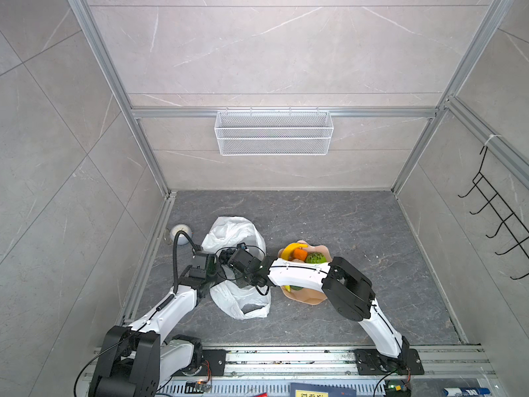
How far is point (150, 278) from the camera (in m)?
0.934
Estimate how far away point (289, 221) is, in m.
1.109
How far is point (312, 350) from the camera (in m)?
0.782
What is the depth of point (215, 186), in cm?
126.3
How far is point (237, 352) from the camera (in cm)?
78.2
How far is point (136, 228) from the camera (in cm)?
102.0
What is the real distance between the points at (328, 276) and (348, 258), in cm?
47.9
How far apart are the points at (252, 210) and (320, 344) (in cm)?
62.2
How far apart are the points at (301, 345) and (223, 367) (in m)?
0.254
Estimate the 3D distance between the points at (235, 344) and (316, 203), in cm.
69.8
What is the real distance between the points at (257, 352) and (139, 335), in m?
0.453
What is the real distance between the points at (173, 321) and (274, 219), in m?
0.671
